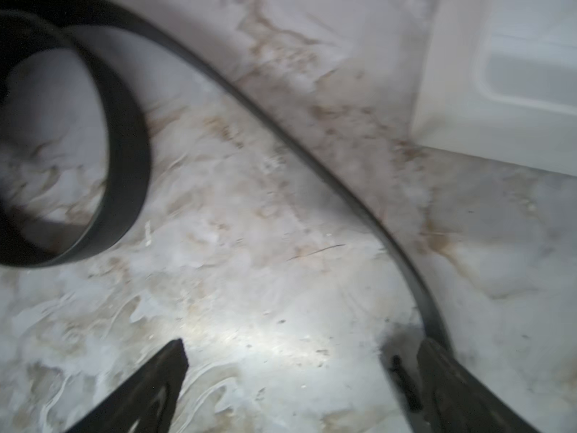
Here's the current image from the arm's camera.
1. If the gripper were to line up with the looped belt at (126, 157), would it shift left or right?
left
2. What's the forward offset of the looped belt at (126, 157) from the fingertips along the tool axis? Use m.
0.098 meters
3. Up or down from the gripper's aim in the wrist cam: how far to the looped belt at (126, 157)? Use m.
up: 0.048 meters
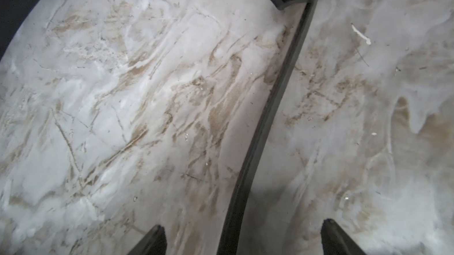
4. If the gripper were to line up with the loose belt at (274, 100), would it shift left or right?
right
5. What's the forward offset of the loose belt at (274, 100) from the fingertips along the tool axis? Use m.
0.068 meters
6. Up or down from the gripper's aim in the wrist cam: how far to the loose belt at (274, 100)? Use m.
up: 0.040 meters
